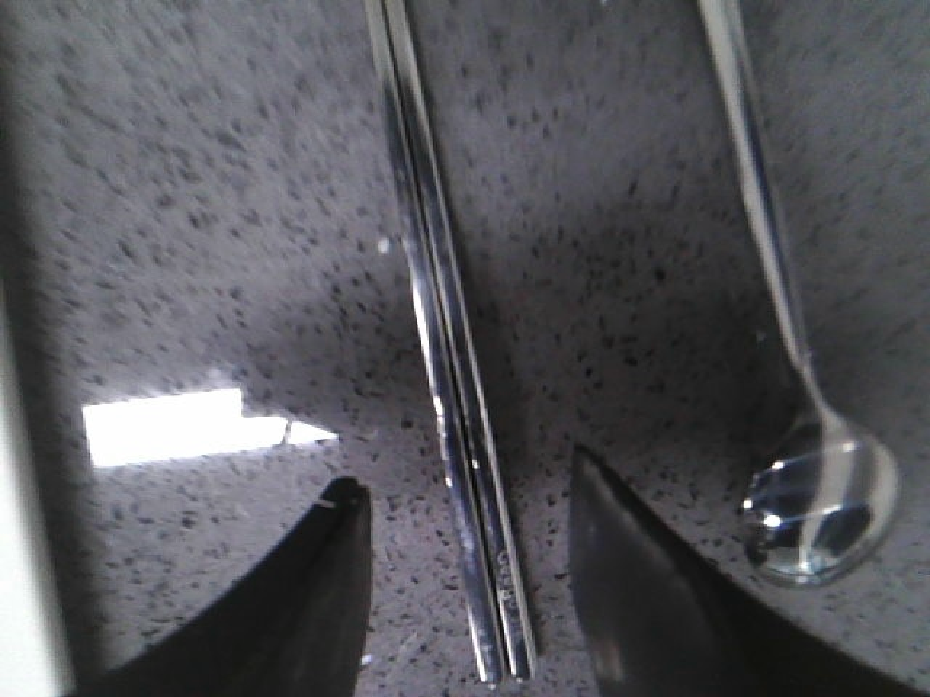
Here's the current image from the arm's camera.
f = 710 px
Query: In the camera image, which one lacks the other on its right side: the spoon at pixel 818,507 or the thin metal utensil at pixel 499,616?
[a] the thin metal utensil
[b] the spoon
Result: [b]
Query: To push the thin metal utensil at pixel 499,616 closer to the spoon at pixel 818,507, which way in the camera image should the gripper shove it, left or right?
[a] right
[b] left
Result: [a]
